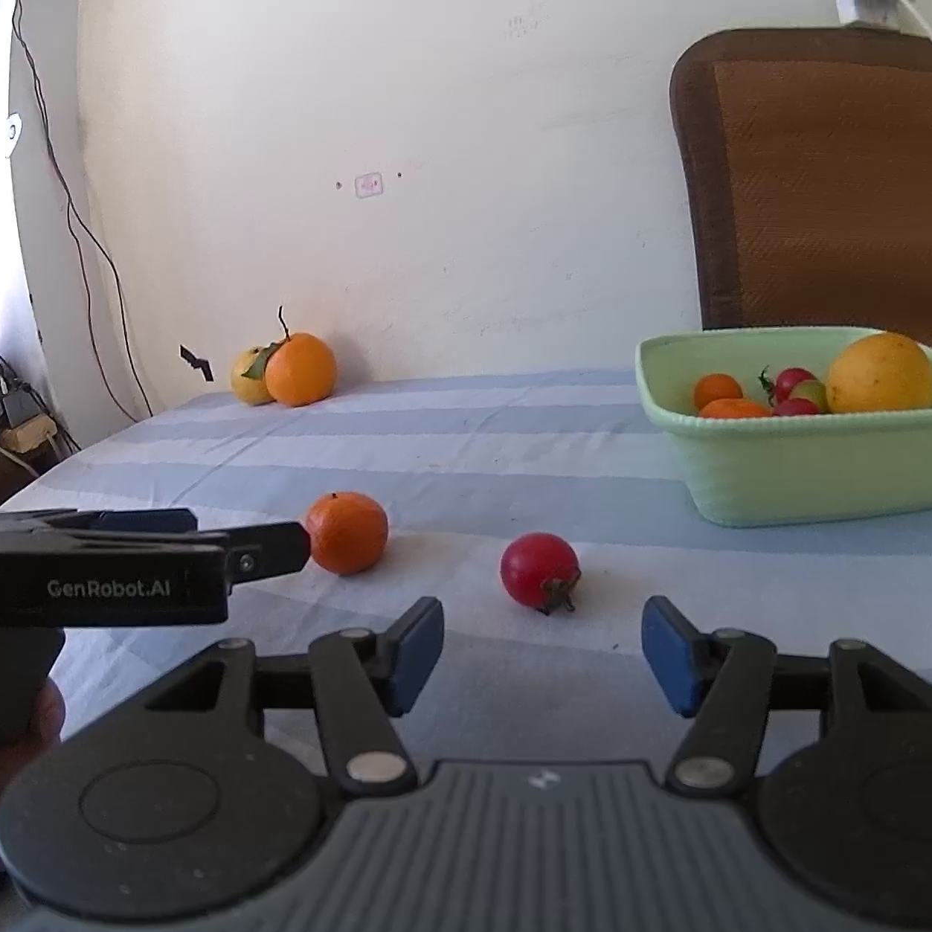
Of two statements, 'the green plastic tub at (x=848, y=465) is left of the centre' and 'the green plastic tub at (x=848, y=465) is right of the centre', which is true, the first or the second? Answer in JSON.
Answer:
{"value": "the second"}
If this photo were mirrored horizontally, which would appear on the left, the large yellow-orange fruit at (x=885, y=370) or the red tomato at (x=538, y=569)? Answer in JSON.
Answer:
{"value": "the large yellow-orange fruit"}
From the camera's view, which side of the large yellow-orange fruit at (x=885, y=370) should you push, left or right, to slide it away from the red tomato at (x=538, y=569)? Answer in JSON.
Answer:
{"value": "left"}
